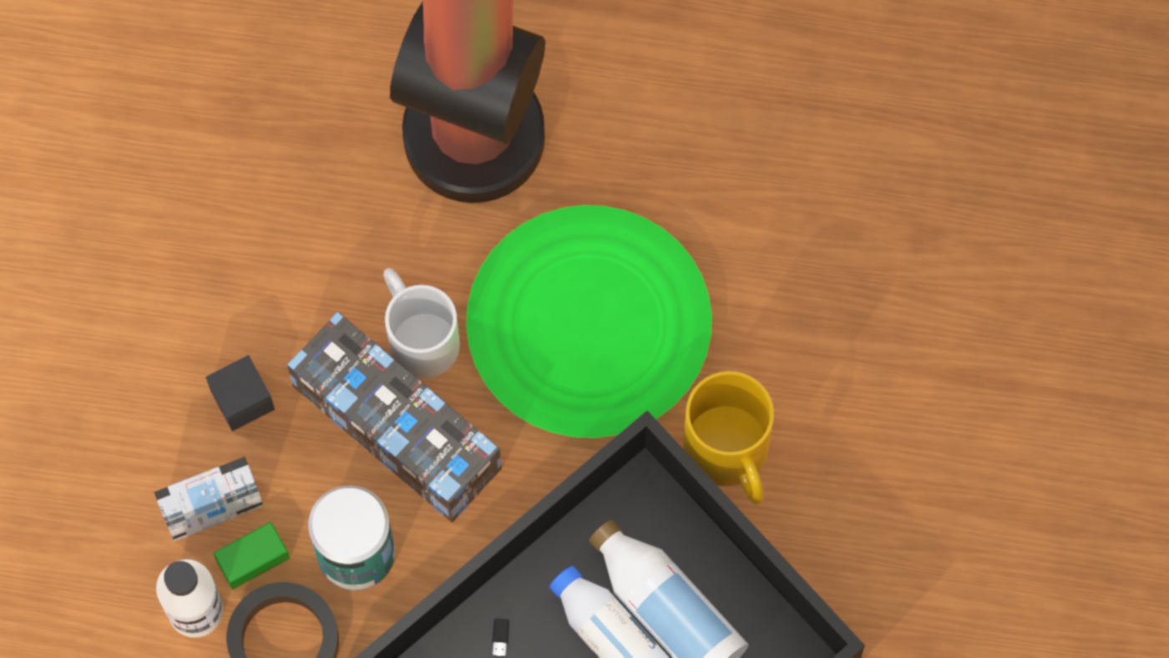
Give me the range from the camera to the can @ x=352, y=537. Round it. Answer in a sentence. The camera is separated from the can @ x=352, y=537 by 313 cm.
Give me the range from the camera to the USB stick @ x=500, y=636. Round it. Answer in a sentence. The camera is separated from the USB stick @ x=500, y=636 by 320 cm.
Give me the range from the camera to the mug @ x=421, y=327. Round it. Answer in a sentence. The camera is separated from the mug @ x=421, y=327 by 330 cm.
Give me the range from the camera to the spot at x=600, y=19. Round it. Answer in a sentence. The camera is separated from the spot at x=600, y=19 by 341 cm.
